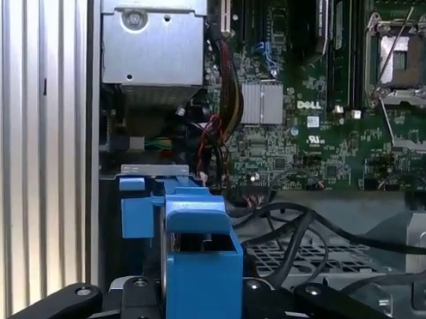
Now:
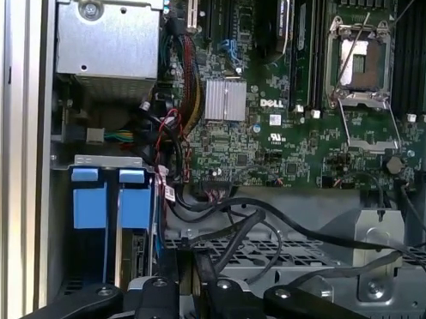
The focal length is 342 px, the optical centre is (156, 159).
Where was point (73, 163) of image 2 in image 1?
[119, 172]
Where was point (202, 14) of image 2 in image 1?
[235, 17]
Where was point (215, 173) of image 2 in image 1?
[253, 178]
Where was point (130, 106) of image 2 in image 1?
[166, 113]
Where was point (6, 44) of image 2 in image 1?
[41, 56]
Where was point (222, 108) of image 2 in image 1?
[259, 112]
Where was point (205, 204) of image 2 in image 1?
[244, 210]
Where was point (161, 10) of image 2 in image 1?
[204, 16]
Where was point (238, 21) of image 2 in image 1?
[271, 22]
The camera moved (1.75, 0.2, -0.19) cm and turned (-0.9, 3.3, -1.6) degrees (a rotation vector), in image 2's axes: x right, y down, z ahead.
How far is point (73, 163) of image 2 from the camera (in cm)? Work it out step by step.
Same point in image 1: (119, 172)
Lens distortion: small
Without the rotation = (119, 172) rotated by (0.9, -3.3, 1.6) degrees = (99, 165)
Parallax in x = 99 - 73 = 26 px
Pixels from centre = 99 - 156 = -57 px
Depth = (focal length * move right - pixels from centre * move ahead) / parallax = (342 * 1.75 - (-57) * (-0.19)) / 26 = (598.5 - 10.83) / 26 = 587.67 / 26 = 22.6 cm
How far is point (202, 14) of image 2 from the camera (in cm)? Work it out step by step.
Same point in image 1: (235, 17)
Lens distortion: small
Without the rotation = (235, 17) rotated by (0.9, -3.3, 1.6) degrees = (219, 14)
Parallax in x = 219 - 202 = 17 px
Pixels from centre = 219 - 156 = 63 px
Depth = (focal length * move right - pixels from centre * move ahead) / parallax = (342 * 1.75 - 63 * (-0.19)) / 17 = (598.5 - (-11.97)) / 17 = 610.47 / 17 = 35.9 cm
